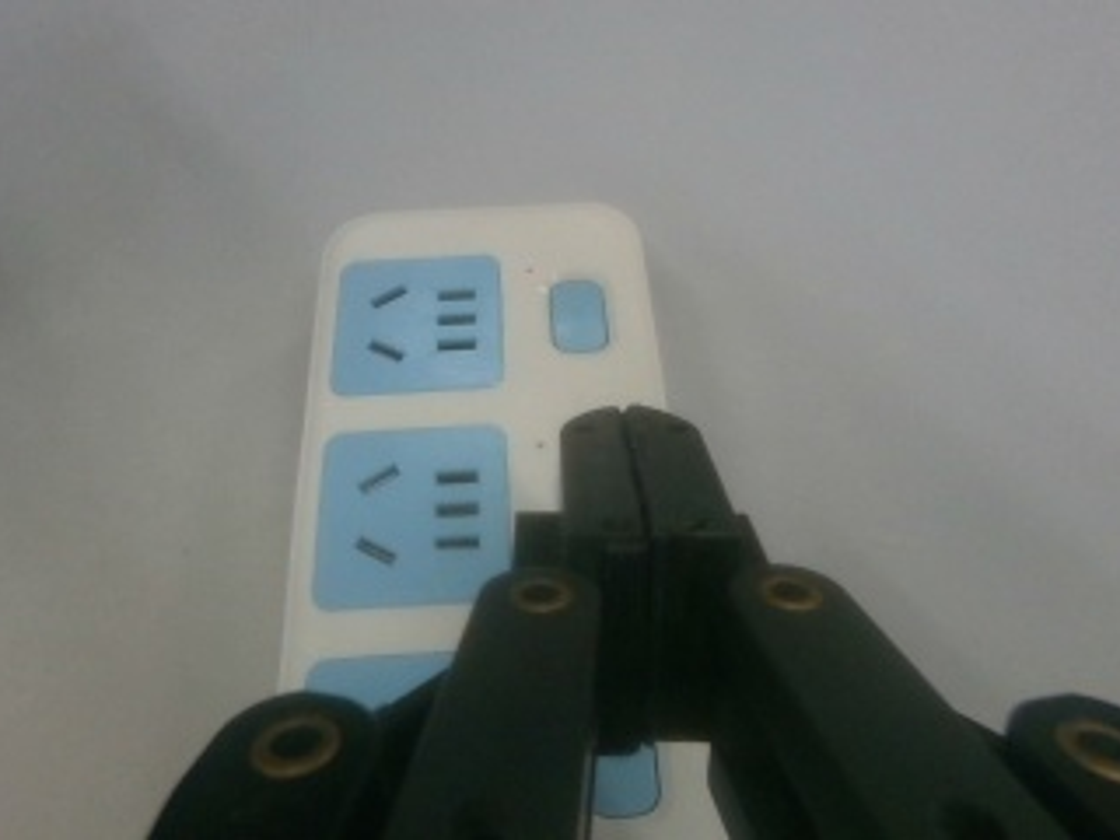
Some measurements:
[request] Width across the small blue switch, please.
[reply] 1.2 cm
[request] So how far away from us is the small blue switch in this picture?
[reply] 15.8 cm
